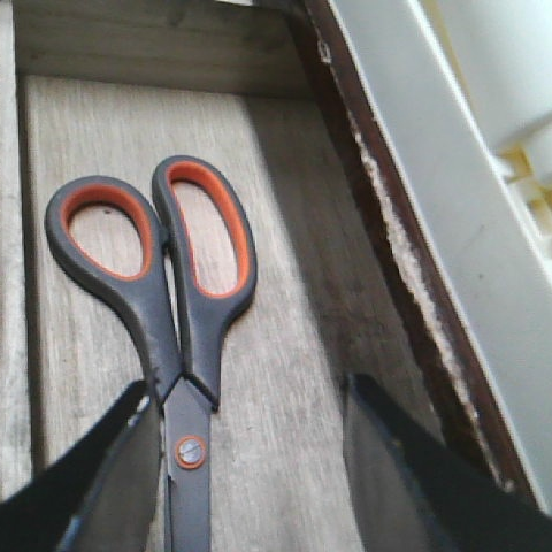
The scissors at pixel (182, 373) sits 7.9 centimetres from the gripper's fingertips.
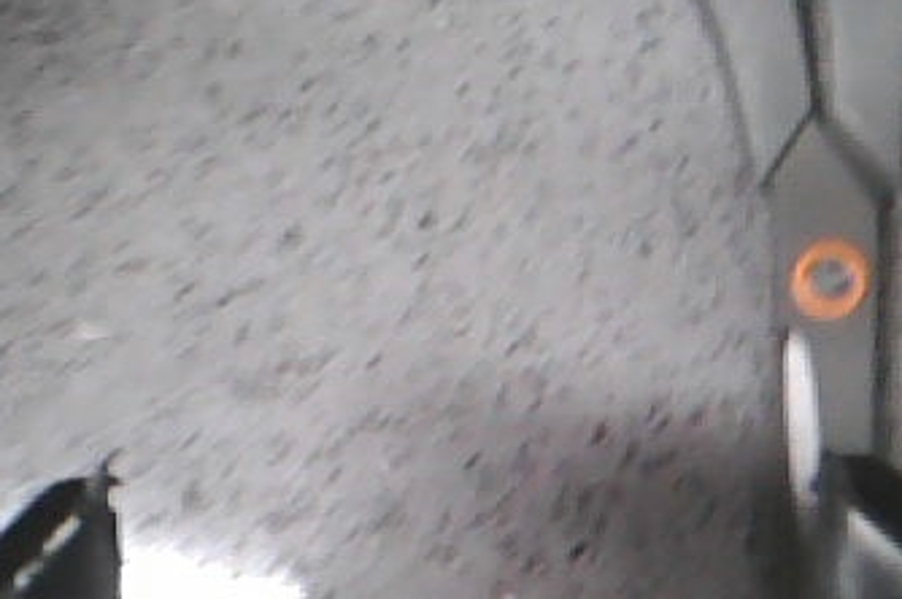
The scissors at pixel (811, 22) sits 12.3 centimetres from the gripper's fingertips.
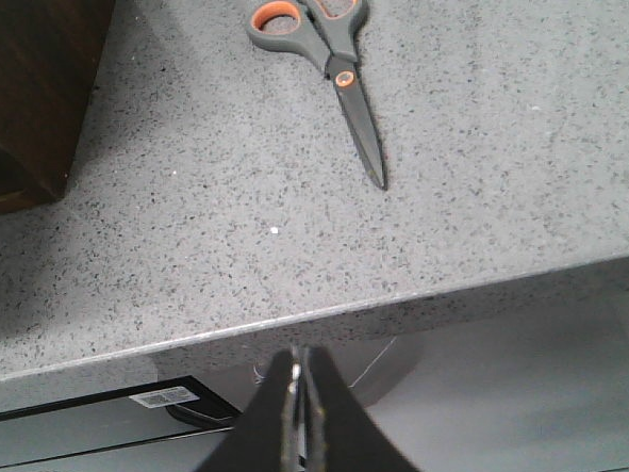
The scissors at pixel (320, 36) sits 27.7 centimetres from the gripper's fingertips.
